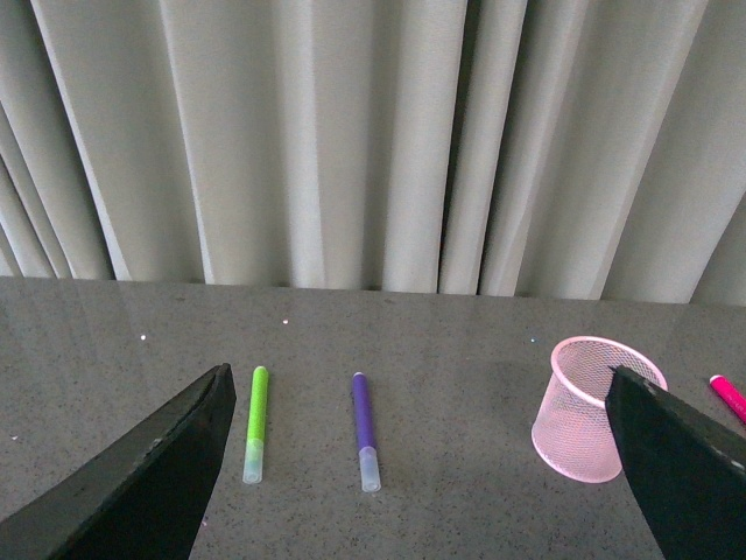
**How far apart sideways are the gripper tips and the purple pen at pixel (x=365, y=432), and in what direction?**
Left: 1.5 cm.

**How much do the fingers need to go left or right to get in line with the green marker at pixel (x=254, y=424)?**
Left: 11.8 cm.

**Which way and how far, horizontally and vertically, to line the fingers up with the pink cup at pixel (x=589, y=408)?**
Right: 16.1 cm and down: 19.5 cm.

